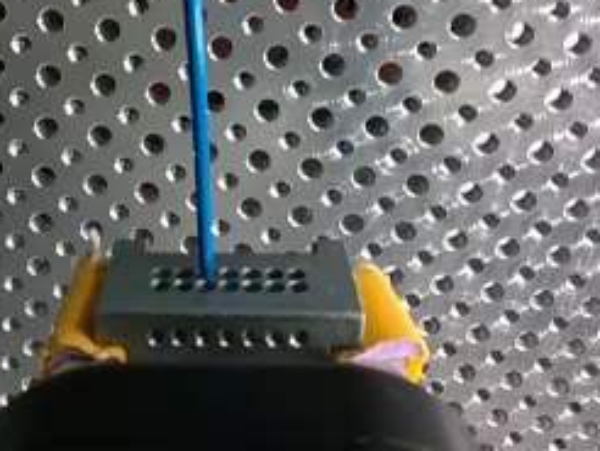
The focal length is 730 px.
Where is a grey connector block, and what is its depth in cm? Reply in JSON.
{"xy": [276, 313], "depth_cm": 11.4}
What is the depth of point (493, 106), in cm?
26.2
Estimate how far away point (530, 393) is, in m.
0.31
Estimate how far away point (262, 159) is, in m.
0.28
